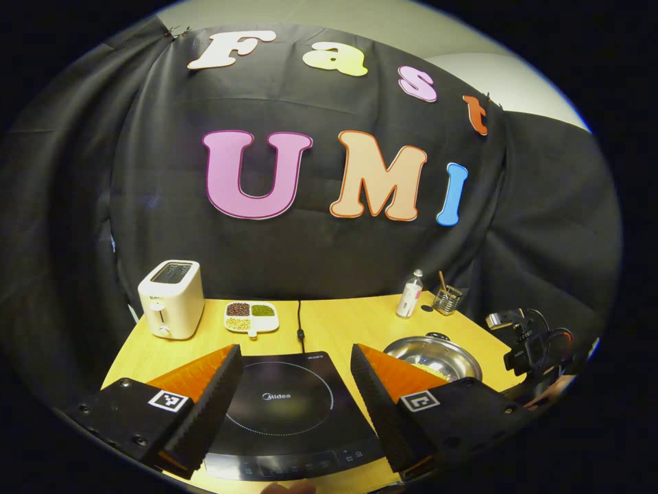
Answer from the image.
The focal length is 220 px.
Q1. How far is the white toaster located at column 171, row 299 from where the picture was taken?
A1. 37.5 cm

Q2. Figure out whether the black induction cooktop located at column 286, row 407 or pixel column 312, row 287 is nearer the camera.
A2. the black induction cooktop located at column 286, row 407

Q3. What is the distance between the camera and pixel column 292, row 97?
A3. 49.8 cm

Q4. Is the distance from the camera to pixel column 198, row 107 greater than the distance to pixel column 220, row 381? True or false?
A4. true

